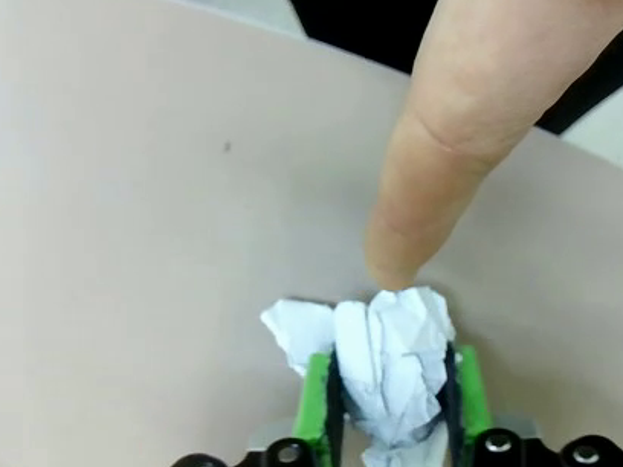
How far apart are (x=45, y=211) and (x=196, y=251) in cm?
6.9

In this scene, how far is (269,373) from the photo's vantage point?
18.0cm

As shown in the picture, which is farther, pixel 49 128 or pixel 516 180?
pixel 49 128

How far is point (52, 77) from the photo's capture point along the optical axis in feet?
0.69

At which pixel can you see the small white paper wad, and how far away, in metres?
[388, 368], 0.148 metres

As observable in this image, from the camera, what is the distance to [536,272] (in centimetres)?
16.7

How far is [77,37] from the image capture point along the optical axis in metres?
0.21

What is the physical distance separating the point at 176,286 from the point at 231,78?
7.5cm

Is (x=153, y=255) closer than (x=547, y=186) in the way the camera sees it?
No

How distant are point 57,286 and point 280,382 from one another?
9.4 centimetres

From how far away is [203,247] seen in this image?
0.620 feet

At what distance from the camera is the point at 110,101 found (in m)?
0.20

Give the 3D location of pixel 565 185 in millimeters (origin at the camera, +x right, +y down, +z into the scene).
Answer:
(82, -16, 168)

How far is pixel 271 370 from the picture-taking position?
180 mm

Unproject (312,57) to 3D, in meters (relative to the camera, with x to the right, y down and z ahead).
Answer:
(0.000, -0.062, 0.190)

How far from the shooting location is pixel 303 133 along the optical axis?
187mm

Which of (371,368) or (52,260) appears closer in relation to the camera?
(371,368)

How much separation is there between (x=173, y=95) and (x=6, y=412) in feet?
0.47
